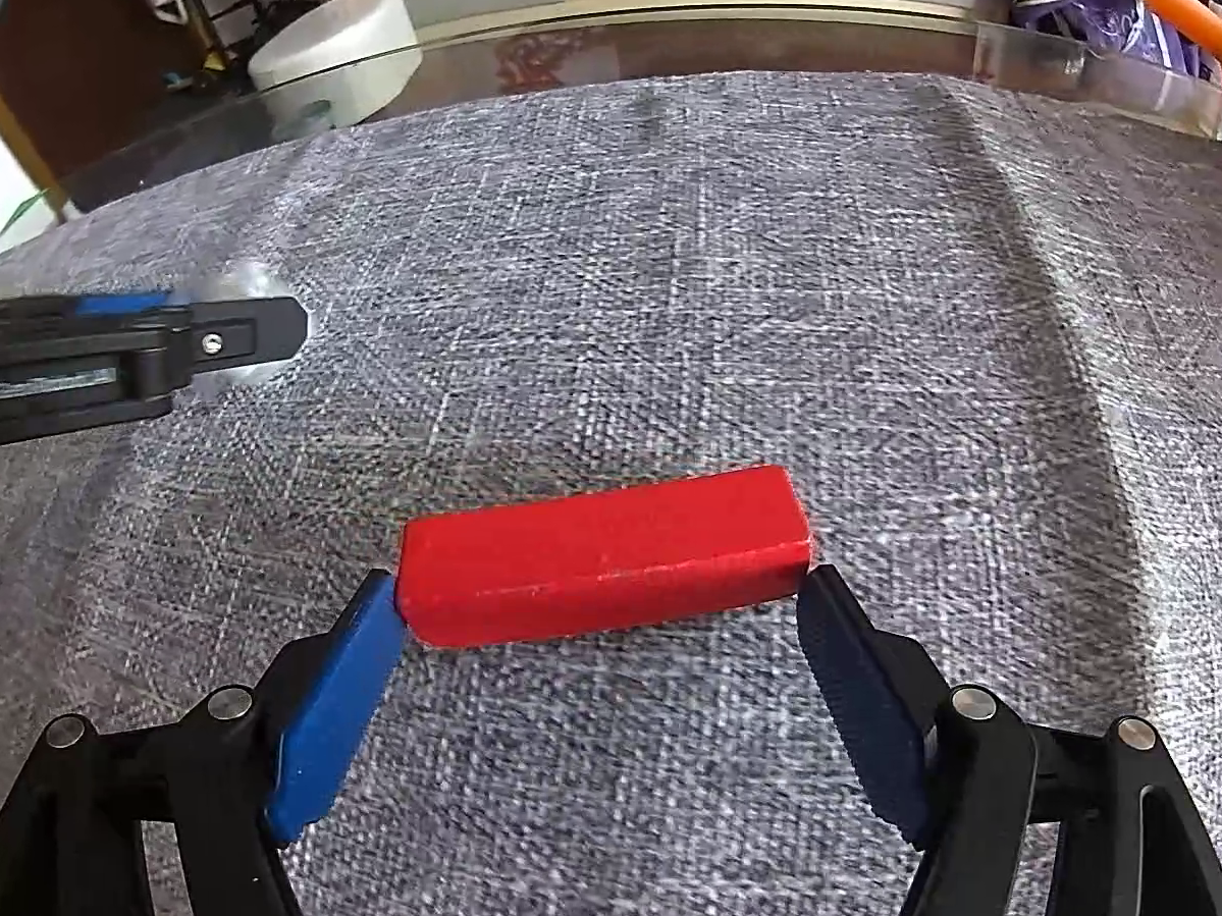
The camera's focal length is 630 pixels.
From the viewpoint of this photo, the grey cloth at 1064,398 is 0.135 m away.
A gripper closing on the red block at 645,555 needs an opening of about 0.026 m.
